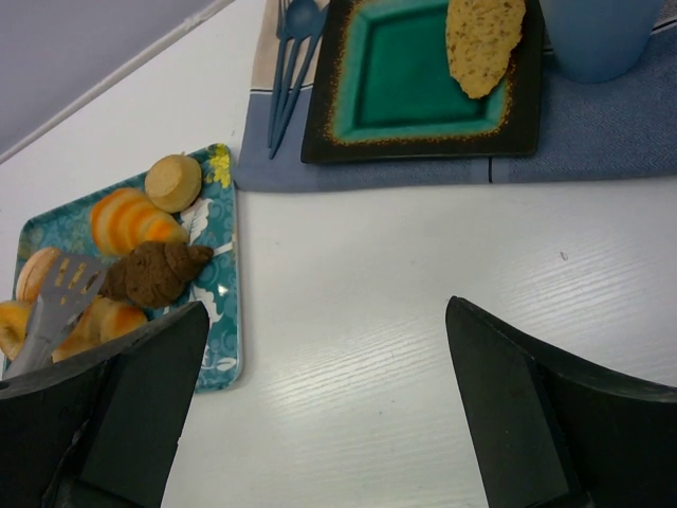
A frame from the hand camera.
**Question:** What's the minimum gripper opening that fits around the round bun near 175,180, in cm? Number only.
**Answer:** 6.3

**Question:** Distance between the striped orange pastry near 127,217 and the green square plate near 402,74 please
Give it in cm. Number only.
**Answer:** 32.4

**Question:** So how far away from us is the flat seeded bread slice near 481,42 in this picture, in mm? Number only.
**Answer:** 340

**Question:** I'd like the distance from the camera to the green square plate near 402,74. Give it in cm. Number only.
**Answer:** 38.8

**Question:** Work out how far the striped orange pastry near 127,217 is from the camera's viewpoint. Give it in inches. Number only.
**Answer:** 17.9

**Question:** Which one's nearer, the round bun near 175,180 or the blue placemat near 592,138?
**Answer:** blue placemat

